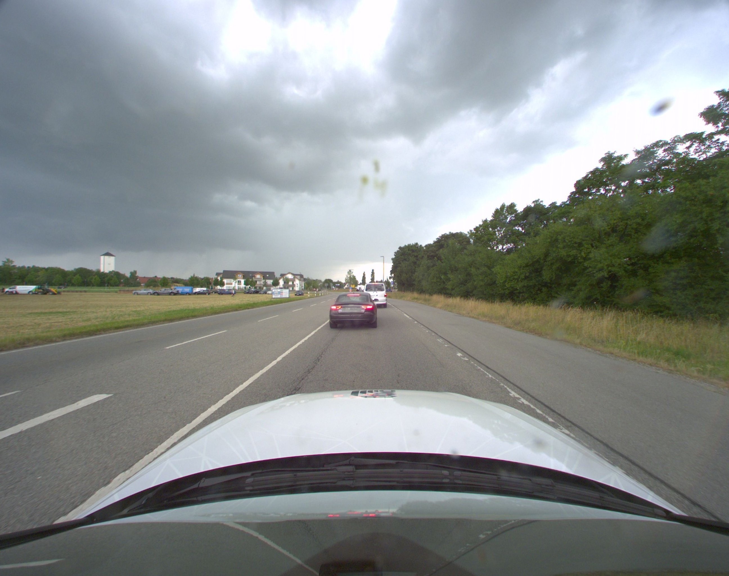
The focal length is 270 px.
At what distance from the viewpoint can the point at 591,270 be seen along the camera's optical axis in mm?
15606

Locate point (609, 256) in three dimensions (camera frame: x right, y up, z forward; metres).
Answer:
(10.99, 1.34, 12.49)

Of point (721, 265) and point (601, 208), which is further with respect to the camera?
point (601, 208)

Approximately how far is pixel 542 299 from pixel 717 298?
8720 millimetres

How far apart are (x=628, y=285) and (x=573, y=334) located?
20.6 ft

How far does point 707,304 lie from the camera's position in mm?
9793

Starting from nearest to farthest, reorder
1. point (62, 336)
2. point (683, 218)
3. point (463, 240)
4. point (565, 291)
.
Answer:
point (62, 336) < point (683, 218) < point (565, 291) < point (463, 240)

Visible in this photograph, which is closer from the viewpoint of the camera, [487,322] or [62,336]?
[62,336]

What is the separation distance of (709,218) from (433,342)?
1039 cm

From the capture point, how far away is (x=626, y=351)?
705 centimetres

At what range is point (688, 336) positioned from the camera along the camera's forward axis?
27.6 feet

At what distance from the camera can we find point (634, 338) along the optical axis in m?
8.21

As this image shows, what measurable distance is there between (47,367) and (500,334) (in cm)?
1165

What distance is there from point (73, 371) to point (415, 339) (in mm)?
7650

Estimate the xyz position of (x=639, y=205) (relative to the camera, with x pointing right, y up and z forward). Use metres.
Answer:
(13.94, 4.10, 14.08)

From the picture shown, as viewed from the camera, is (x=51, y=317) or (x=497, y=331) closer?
(x=497, y=331)

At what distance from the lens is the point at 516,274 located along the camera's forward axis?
20.0 meters

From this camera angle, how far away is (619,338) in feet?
27.0

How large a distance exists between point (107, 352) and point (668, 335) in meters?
15.6

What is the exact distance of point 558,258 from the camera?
1660 centimetres

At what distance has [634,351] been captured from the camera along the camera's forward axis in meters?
6.79

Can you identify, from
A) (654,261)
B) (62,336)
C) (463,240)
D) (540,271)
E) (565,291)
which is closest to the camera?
(62,336)

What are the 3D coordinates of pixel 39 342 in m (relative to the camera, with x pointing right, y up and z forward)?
(-9.87, -1.65, 8.14)
